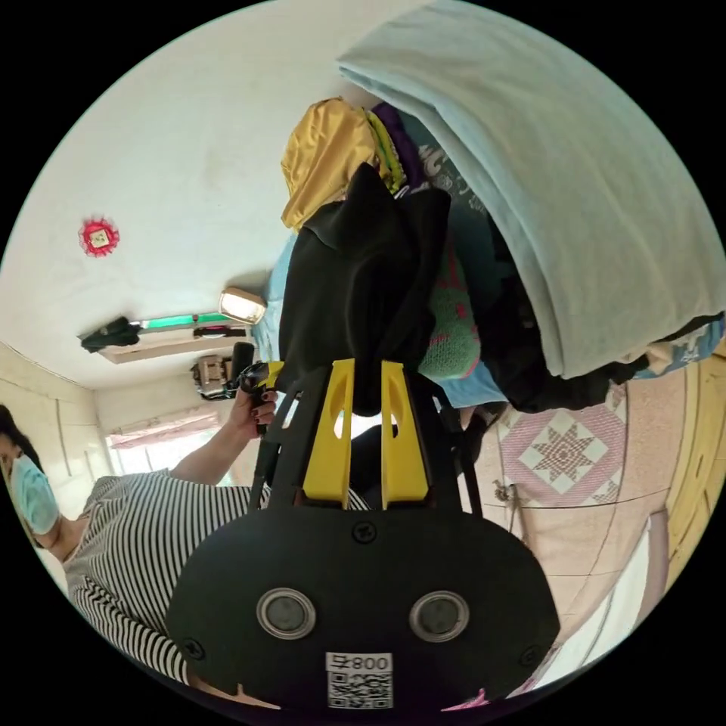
1. Is the distance from the camera to the surface at 260,286 smaller than the distance from the camera to the surface at 320,525? Answer yes or no.
No
2. Depth to the surface at 207,272, please.
109.8 cm
3. How far are the surface at 200,375 and the surface at 207,272 from each other?
206.1 cm
4. i need the depth for the surface at 278,271
134.4 cm
5. Can you tell me which is farther away, the surface at 207,276 or the surface at 200,375?
The surface at 200,375
6. how far is it the surface at 320,525 to the surface at 278,271
161.3 cm
